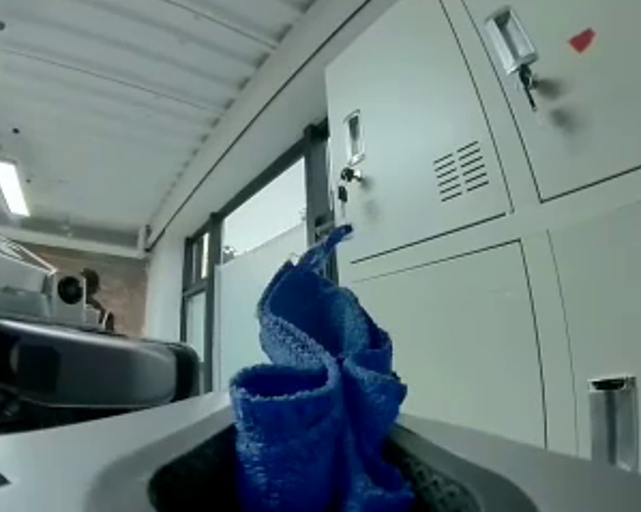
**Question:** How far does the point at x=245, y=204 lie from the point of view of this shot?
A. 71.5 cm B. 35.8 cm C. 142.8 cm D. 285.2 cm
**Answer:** D.

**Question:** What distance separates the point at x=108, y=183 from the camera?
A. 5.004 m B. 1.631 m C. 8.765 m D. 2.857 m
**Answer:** D.

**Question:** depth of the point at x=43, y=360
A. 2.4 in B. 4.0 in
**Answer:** B.

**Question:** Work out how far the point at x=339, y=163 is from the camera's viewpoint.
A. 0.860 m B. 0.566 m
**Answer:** B.

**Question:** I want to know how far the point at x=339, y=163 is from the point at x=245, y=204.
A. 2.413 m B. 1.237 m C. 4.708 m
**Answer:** A.

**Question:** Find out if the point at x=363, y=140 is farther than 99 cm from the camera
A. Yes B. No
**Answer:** B.

